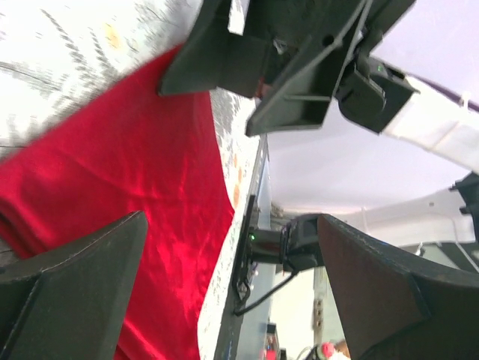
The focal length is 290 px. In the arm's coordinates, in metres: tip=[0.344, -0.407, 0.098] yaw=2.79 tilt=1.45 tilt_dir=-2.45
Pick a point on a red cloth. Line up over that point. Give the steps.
Red cloth: at (138, 150)
Where the gripper would land: (107, 218)
Gap right in the picture: about 0.023 m
Gap up in the picture: about 0.046 m
Picture right, in the arm's axes = (cos(yaw), sin(yaw)) = (cos(2.79), sin(2.79)) = (-0.939, 0.344)
Picture up, in the arm's axes = (-sin(yaw), cos(yaw)) = (-0.344, -0.939)
Move = gap right * picture right + gap up * picture up = 0.023 * (-0.939, 0.344) + 0.046 * (-0.344, -0.939) = (-0.037, -0.035) m
Target = tip + move = (0.344, -0.407) + (-0.037, -0.035) = (0.307, -0.442) m
Length of the move = sqrt((-0.037)^2 + (-0.035)^2) = 0.051 m
Lined up before moving (within 0.02 m)? 0.051 >= 0.02, so no
